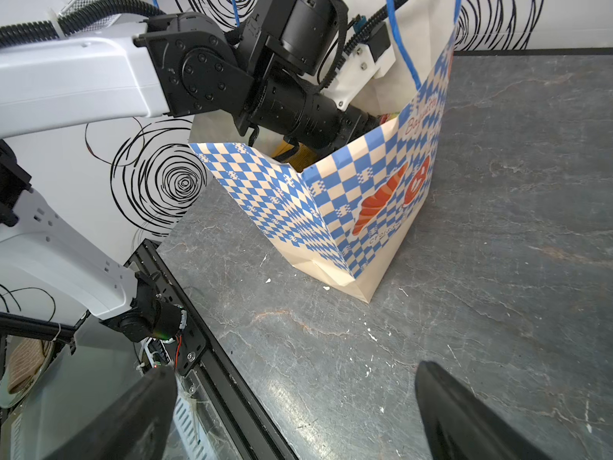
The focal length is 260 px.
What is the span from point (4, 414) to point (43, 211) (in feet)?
2.378

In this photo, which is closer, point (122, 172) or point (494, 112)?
point (494, 112)

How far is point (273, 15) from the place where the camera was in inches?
8.14

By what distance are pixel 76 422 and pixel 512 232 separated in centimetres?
84.2

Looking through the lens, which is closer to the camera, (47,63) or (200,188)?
(47,63)

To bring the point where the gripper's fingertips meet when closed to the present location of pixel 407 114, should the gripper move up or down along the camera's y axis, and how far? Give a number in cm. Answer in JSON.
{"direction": "up", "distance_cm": 12.3}

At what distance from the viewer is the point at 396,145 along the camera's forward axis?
18.7 cm

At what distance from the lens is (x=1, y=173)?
0.786 feet

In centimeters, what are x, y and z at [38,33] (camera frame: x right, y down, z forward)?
(-19.2, -13.2, 17.4)

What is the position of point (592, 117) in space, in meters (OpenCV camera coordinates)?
(0.397, -0.146, 0.376)

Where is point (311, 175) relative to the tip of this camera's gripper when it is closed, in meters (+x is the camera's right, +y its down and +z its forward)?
(0.009, -0.084, 0.079)

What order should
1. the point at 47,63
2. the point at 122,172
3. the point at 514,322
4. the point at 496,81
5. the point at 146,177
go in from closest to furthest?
the point at 47,63, the point at 514,322, the point at 496,81, the point at 122,172, the point at 146,177

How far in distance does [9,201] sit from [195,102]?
0.218 m

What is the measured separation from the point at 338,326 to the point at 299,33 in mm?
338

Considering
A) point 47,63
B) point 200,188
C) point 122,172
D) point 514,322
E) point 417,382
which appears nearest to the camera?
point 417,382

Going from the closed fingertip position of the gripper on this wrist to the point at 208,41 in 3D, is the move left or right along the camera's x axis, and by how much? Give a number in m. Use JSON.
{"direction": "left", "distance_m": 0.070}

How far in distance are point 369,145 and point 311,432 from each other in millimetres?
343

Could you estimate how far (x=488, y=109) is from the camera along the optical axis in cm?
44.9

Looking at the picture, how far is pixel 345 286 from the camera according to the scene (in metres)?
0.355

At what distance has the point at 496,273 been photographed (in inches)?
13.19

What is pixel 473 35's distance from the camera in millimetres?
537

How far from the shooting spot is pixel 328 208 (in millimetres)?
202

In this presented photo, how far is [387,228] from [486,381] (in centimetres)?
19.0

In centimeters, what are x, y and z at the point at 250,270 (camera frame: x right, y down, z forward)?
(-11.2, 7.5, 50.3)

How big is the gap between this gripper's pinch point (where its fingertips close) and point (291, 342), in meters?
0.330

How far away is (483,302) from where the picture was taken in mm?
325

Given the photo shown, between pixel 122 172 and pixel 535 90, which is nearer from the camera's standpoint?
pixel 535 90
